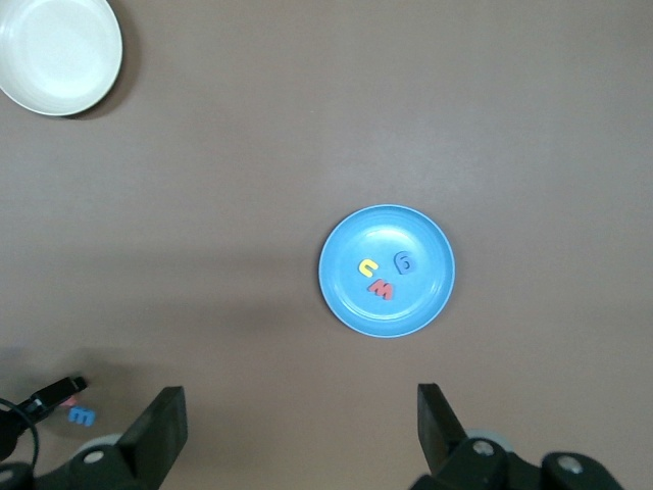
Q: What is the forward (approach-axis) distance from the jaw tips to the blue plate at pixel 386,260?
A: 0.429 meters
Q: Is it a move to the right to line the TCP up with the blue plate at pixel 386,260? (Y/N)
A: Y
